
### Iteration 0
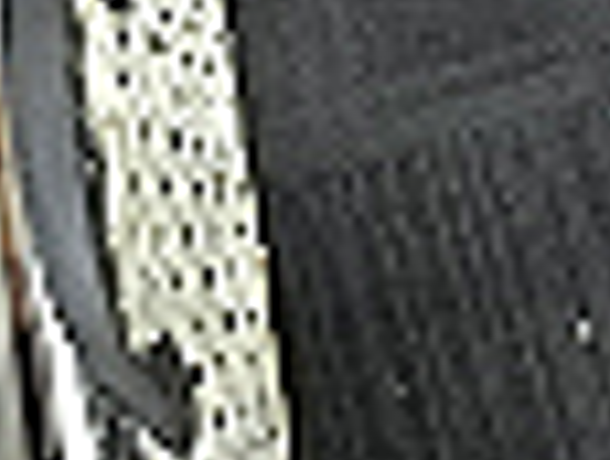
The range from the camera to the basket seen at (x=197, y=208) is 32 centimetres.
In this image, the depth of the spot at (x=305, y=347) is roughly 39 centimetres.
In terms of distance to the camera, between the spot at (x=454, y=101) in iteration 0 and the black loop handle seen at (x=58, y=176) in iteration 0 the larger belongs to the spot at (x=454, y=101) in iteration 0.

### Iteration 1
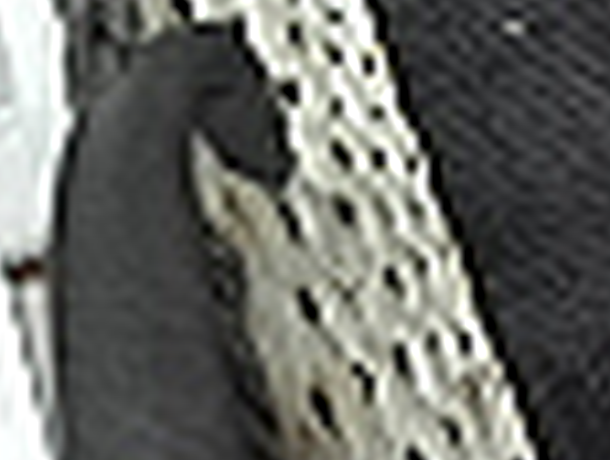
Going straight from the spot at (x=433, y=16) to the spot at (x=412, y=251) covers 8 centimetres.
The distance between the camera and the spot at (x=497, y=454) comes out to 22 centimetres.

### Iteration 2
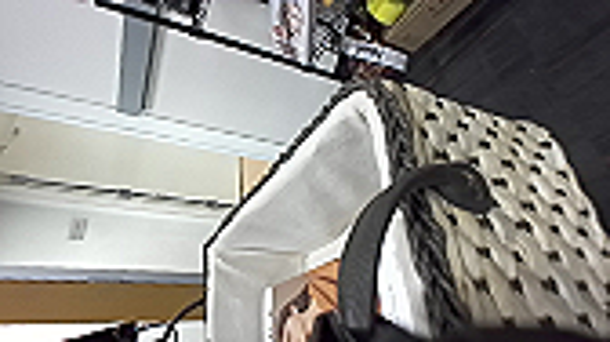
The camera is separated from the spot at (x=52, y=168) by 252 centimetres.
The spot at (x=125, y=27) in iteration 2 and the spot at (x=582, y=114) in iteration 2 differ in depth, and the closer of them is the spot at (x=582, y=114) in iteration 2.
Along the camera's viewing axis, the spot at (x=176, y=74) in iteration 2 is 158 centimetres out.
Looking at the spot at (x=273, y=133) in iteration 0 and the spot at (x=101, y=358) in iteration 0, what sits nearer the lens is the spot at (x=101, y=358) in iteration 0.
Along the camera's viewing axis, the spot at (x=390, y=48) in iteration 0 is 39 centimetres out.
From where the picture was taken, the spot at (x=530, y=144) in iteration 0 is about 38 centimetres away.
